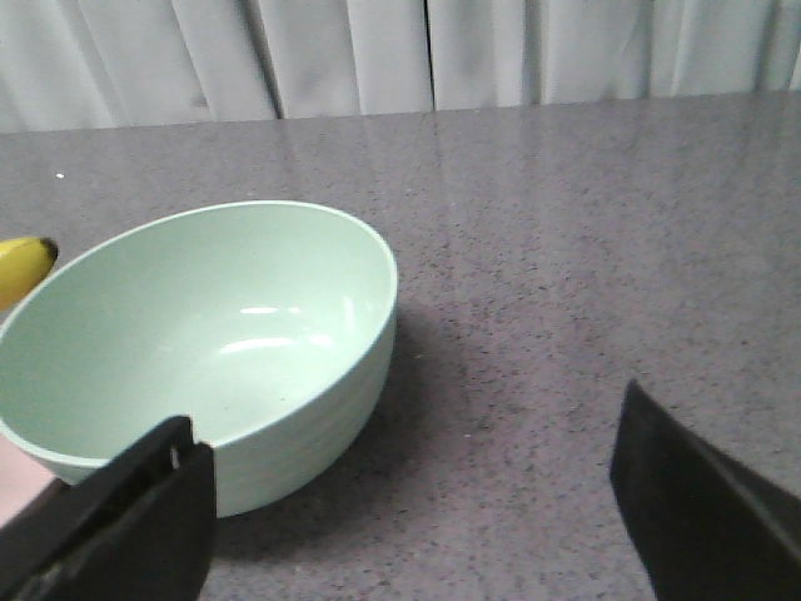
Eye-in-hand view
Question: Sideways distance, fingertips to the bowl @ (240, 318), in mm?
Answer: I'd say 107mm left.

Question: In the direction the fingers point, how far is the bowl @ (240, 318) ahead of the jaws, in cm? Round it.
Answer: 27cm along the approach axis.

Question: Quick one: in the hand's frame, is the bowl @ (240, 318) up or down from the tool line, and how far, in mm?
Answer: Move 91mm down.

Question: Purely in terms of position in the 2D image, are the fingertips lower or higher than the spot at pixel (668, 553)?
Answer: The fingertips are higher in the 2D image.

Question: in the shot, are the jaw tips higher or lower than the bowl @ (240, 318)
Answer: In the shot, the jaw tips appear lower than the bowl @ (240, 318).

